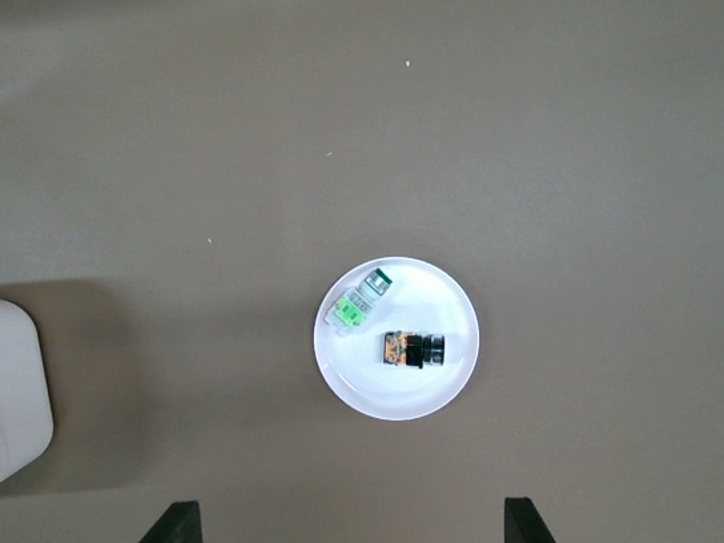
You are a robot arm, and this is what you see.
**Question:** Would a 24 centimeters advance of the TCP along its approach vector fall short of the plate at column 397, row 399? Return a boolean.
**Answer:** true

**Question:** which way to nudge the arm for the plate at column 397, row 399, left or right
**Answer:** right

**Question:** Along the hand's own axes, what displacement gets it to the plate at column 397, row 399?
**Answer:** right 2.7 centimeters, then down 8.1 centimeters, then forward 42.8 centimeters

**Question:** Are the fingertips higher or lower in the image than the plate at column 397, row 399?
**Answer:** lower

